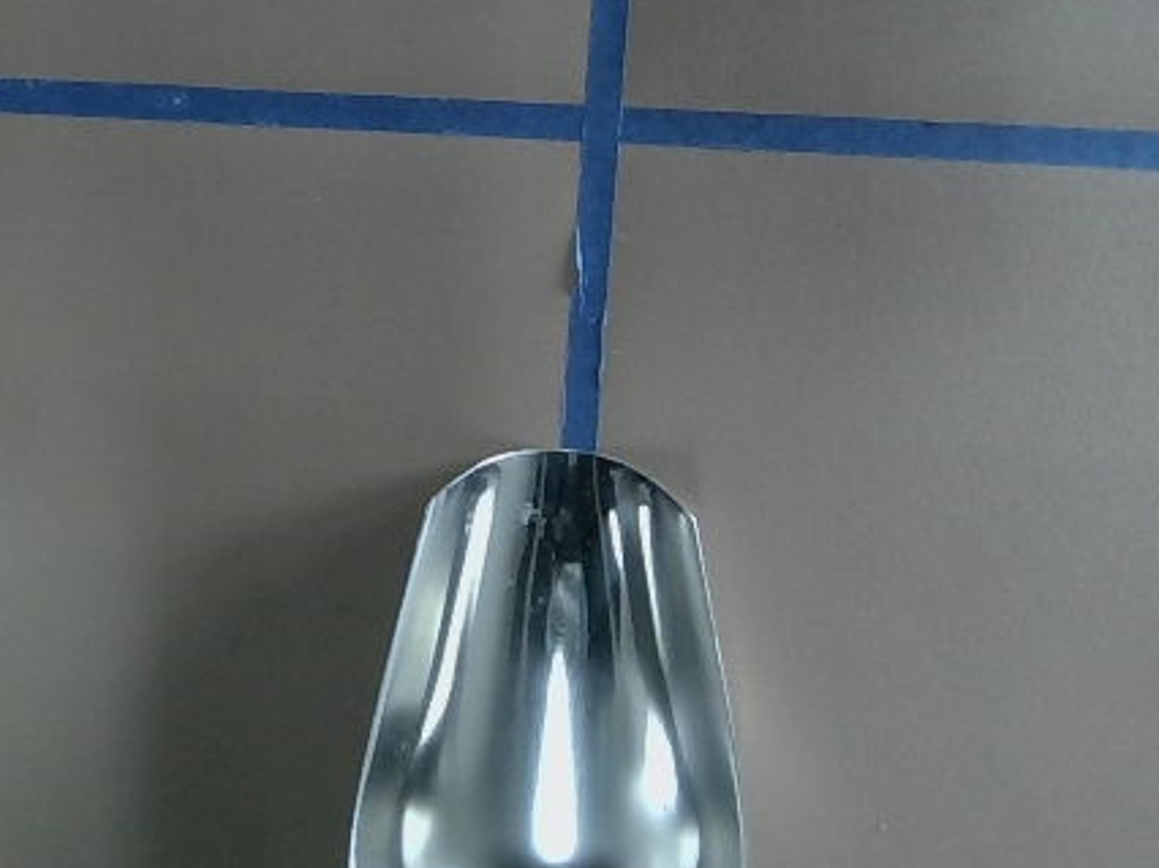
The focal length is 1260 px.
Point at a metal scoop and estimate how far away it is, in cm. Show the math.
Location: (548, 836)
Edges: (371, 740), (730, 740)
Size in pixels = 730 - 371 = 359 px
True size ≈ 9.4 cm
Distance = focal length · true size / size in pixels = 1260 · 9.4 / 359 = 33.0 cm
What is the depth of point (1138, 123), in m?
0.332
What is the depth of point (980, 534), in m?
0.340
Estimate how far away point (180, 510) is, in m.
0.359
